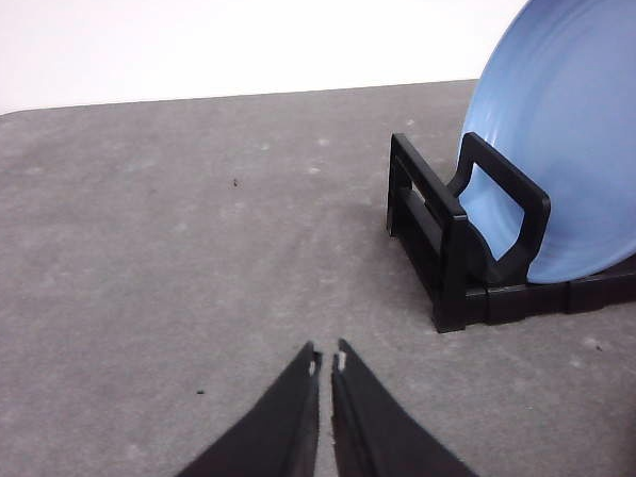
Euclidean distance the grey table near <164, 252> to the black rack near <456, 252> (meters) ... 0.22
the grey table near <164, 252> range from camera (meters) ... 0.37
depth at the black rack near <456, 252> (meters) ... 0.26
which farther pixel <363, 236> or pixel <446, 309> ... pixel <363, 236>
